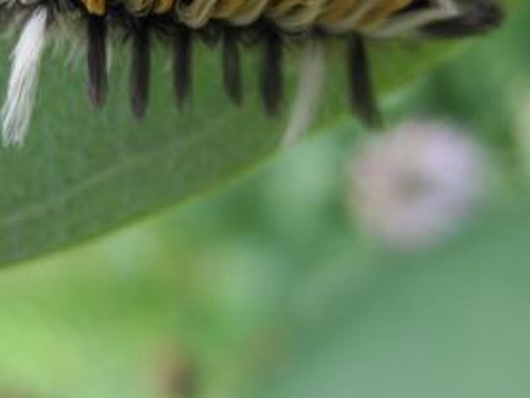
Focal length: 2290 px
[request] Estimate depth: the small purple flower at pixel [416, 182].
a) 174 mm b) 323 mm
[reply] b
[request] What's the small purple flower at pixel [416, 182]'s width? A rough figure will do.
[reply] 20 mm.
